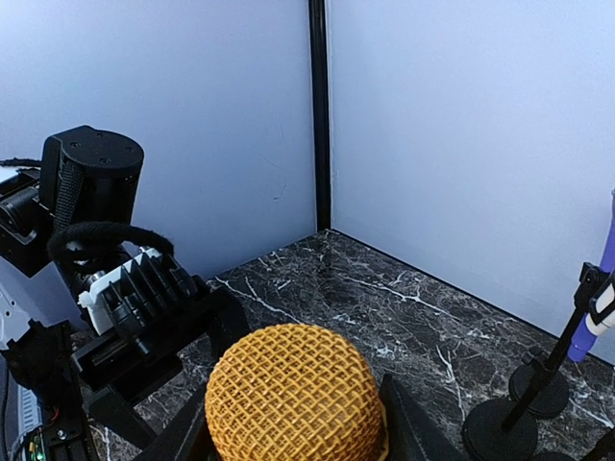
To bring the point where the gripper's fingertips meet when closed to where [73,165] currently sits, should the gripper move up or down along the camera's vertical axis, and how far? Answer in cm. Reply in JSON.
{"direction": "up", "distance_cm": 9.0}

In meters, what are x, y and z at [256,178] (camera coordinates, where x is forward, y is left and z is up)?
(0.783, 0.102, 0.128)

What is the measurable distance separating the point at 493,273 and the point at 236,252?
597mm

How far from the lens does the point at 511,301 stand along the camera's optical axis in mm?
559

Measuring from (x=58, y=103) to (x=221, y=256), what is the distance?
51.0cm

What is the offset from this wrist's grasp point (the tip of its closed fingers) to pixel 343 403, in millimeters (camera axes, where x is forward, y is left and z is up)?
(-30, -9, 15)

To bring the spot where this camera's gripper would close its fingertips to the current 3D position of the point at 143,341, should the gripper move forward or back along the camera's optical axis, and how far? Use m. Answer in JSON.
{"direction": "forward", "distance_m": 0.066}

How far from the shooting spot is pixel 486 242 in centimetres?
57.7

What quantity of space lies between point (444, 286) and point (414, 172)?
0.253 meters

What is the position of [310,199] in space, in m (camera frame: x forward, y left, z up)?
(0.918, -0.034, 0.089)

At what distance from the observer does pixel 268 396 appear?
64 mm

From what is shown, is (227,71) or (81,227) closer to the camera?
(81,227)

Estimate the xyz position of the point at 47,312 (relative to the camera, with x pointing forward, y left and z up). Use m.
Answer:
(0.547, 0.536, -0.174)

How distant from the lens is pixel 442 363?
46.6cm

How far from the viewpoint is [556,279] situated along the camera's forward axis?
0.469m

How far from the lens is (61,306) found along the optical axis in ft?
1.855

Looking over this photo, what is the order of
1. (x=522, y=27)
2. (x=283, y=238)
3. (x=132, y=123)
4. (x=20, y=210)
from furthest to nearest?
(x=283, y=238) > (x=132, y=123) > (x=522, y=27) > (x=20, y=210)

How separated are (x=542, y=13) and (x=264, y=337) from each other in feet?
2.005

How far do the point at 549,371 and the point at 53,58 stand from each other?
858mm

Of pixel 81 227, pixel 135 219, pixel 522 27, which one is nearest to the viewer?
pixel 81 227

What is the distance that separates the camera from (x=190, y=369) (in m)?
0.483

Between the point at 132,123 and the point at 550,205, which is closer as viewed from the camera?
the point at 550,205

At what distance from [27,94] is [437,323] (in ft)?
2.803

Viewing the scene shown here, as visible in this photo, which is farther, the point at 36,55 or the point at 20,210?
the point at 36,55

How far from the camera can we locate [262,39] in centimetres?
66.5

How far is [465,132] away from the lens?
0.546 m

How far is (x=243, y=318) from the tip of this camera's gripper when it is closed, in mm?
110
